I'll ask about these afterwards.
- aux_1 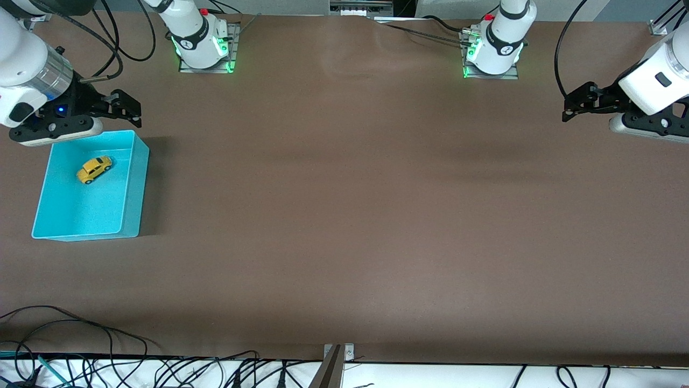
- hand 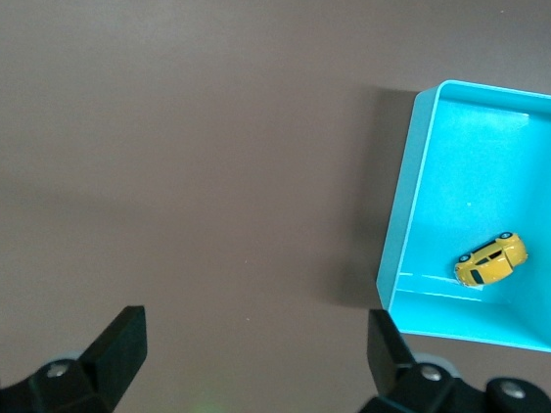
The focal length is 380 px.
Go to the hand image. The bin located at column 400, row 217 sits 20 inches from the camera.
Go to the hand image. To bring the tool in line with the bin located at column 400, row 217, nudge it right.
